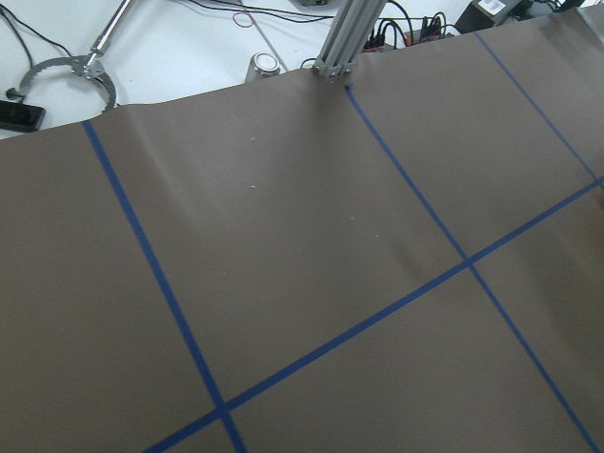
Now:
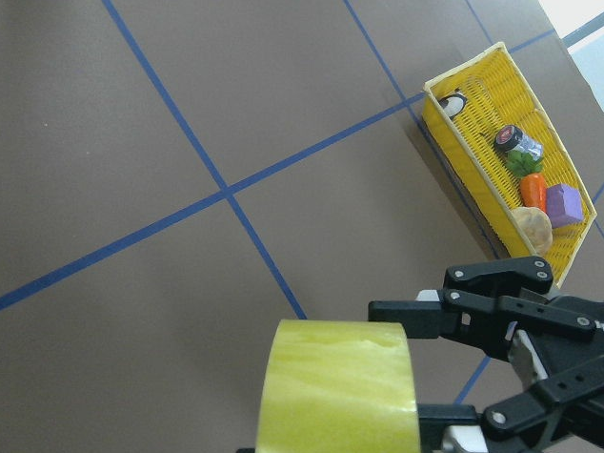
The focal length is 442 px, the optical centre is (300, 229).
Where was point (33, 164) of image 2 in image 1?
[351, 245]
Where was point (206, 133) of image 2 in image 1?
[450, 218]
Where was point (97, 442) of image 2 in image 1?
[416, 443]
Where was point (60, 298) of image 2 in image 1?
[379, 337]
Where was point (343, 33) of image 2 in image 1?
[536, 130]
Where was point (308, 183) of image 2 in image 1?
[530, 253]
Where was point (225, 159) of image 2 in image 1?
[466, 237]
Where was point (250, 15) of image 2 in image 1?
[465, 127]
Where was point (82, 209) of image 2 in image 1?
[383, 275]
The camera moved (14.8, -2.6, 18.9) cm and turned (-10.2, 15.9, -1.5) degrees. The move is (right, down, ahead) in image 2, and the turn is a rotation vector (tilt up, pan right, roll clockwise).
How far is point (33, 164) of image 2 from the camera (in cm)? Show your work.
Match in image 1: (351, 245)
Lens distortion: small
Without the rotation = (351, 245) rotated by (10.2, -15.9, 1.5) degrees = (228, 165)
Disparity in x = 228 - 33 = 195 px
Pixels from centre = 228 - 300 = -72 px
Depth = (focal length · move right - pixels from centre · move ahead) / disparity = (442 · 14.8 - (-72) · 18.9) / 195 = (6541.6 - (-1360.8)) / 195 = 7902.4 / 195 = 40.5 cm
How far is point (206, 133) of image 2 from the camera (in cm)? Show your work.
Match in image 1: (450, 218)
Lens distortion: small
Without the rotation = (450, 218) rotated by (10.2, -15.9, 1.5) degrees = (325, 143)
Disparity in x = 325 - 206 = 119 px
Pixels from centre = 325 - 300 = 25 px
Depth = (focal length · move right - pixels from centre · move ahead) / disparity = (442 · 14.8 - 25 · 18.9) / 119 = (6541.6 - 472.5) / 119 = 6069.1 / 119 = 51.0 cm
